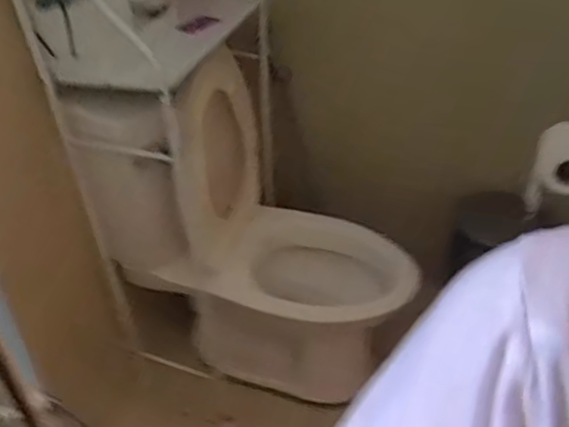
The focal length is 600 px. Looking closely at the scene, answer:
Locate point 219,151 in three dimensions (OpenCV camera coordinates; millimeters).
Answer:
(-151, -146, 1399)

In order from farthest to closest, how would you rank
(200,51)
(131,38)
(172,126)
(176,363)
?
(176,363) → (200,51) → (172,126) → (131,38)

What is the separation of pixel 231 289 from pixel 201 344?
0.844ft

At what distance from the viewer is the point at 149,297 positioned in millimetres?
1485

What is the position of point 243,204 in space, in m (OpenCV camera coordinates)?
(-0.104, -0.024, 1.512)

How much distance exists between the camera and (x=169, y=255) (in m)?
1.410

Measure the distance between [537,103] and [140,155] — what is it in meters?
0.849

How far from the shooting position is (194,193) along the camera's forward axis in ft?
4.571

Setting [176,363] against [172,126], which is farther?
[176,363]

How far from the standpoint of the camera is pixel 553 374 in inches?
6.86

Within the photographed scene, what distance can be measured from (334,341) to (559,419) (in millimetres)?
1405

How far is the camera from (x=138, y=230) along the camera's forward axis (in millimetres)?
1374

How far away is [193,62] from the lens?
4.306 ft

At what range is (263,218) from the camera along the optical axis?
1547 mm

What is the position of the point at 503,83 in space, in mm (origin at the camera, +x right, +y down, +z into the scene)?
(438, -259, 1199)

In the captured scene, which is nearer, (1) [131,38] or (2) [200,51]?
(1) [131,38]

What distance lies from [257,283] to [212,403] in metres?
0.351

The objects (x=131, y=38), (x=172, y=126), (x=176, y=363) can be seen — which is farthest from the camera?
(x=176, y=363)

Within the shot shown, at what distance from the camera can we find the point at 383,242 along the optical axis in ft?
5.069

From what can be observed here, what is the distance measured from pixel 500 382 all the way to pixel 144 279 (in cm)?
134.5

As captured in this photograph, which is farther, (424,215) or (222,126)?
(424,215)

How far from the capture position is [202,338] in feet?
5.126

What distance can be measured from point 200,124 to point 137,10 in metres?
0.264
